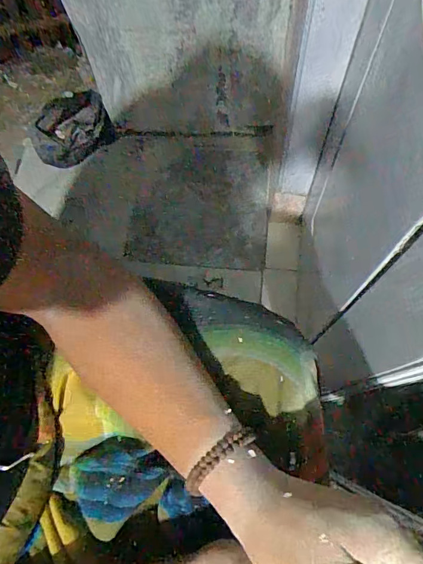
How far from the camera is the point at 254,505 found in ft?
0.765

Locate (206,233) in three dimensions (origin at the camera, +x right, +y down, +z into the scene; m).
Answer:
(-0.015, -0.148, 1.187)

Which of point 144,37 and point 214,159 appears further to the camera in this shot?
point 214,159

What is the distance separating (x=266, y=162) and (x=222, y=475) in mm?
1170

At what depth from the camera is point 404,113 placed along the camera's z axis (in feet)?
2.557

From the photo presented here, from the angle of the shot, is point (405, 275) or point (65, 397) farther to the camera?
point (65, 397)

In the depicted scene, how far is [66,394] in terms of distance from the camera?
1.219ft

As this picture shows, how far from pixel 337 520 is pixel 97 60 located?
1.301m

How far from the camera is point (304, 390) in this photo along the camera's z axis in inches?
12.70

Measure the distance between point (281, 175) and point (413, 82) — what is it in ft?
1.120

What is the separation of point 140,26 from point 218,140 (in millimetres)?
405

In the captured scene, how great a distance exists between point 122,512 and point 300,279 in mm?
860

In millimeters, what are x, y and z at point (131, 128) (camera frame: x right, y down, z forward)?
(-278, -530, 1354)

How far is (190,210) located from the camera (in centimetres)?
123.2

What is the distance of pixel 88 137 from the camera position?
1352 mm

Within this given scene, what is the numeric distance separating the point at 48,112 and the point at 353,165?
1069mm

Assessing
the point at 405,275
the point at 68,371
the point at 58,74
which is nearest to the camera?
the point at 405,275

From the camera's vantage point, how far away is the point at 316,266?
3.547ft

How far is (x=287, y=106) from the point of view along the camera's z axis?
3.725 ft

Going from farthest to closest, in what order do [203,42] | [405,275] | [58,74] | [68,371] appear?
1. [58,74]
2. [203,42]
3. [68,371]
4. [405,275]

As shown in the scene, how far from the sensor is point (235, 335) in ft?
1.065

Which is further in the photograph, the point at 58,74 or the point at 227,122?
the point at 58,74

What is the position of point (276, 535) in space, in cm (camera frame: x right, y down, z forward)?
(3.6, 14.2, 22.0)
